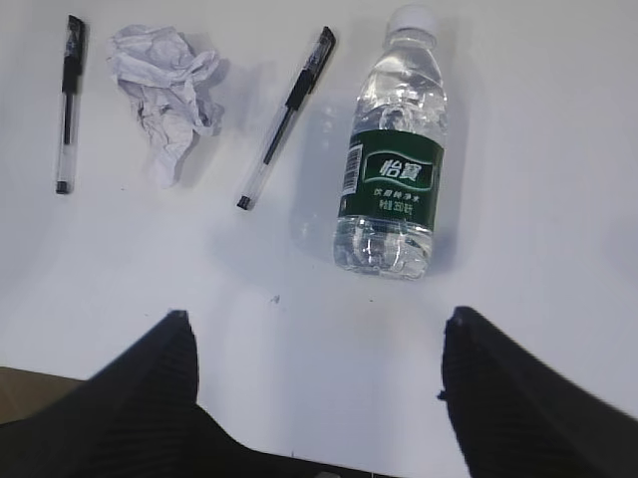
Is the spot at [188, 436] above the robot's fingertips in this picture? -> no
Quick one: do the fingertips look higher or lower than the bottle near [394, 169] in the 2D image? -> lower
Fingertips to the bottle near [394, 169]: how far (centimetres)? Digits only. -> 17.8
